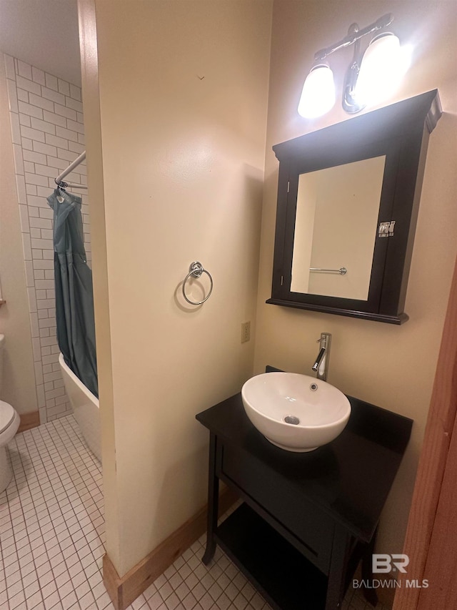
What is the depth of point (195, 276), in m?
1.052
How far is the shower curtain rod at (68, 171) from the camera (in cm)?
149.7
